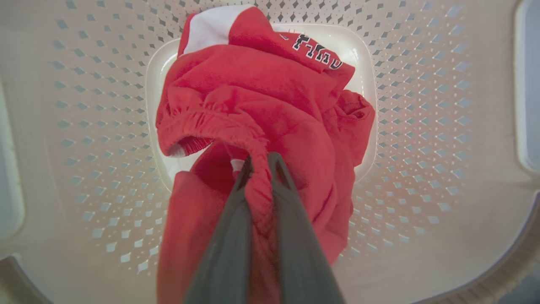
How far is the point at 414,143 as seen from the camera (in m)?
0.204

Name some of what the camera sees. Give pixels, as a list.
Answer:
- clothes [270, 97]

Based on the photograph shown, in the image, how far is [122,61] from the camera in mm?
176

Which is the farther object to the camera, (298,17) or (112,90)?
(298,17)

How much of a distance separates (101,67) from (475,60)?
0.916 ft

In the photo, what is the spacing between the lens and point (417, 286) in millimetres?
125

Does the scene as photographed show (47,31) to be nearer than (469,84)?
Yes

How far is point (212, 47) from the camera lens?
0.554ft

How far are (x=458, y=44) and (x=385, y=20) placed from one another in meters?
0.066

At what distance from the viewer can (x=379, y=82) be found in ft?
0.763

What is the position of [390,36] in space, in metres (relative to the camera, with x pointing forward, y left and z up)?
(0.198, -0.119, 0.109)

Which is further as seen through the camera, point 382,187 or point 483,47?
point 382,187

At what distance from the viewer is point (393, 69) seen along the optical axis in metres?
0.214

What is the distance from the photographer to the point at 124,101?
7.20 inches

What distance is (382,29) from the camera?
0.650 ft

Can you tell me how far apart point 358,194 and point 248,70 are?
175 mm

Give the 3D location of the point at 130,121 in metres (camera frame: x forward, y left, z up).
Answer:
(0.188, 0.126, 0.024)

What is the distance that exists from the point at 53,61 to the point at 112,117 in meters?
0.054
